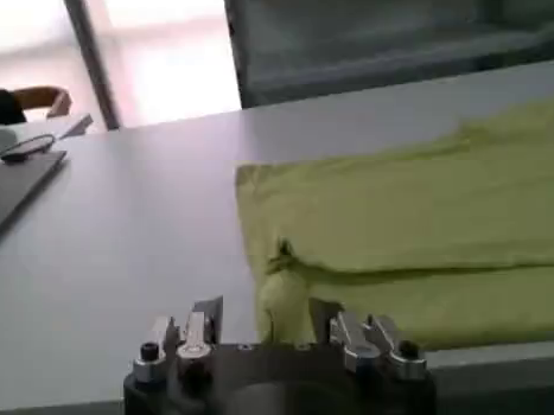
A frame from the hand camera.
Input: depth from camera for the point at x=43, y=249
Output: 0.39m
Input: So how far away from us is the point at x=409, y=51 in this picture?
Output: 1.26m
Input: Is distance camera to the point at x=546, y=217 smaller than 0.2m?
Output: Nope
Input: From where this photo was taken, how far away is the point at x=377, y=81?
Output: 1.57m
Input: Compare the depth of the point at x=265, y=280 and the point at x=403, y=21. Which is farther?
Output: The point at x=403, y=21
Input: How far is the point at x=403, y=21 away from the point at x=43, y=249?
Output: 1.53m
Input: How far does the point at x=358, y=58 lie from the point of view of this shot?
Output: 1.28m
